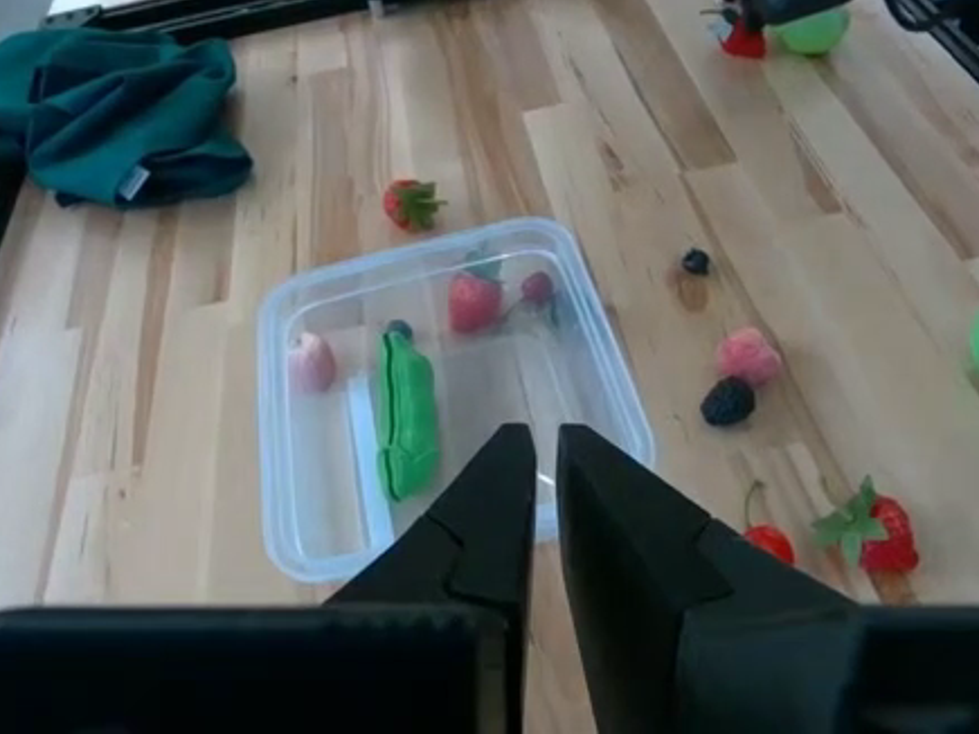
If the green pod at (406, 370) were removed, would the number of items to the right of the gripper, from the camera's view, go down?
Answer: no
If paint floods the photo upward from the bottom, does the strawberry at (410, 206) stay clear of it longer than the green pod?
Answer: yes
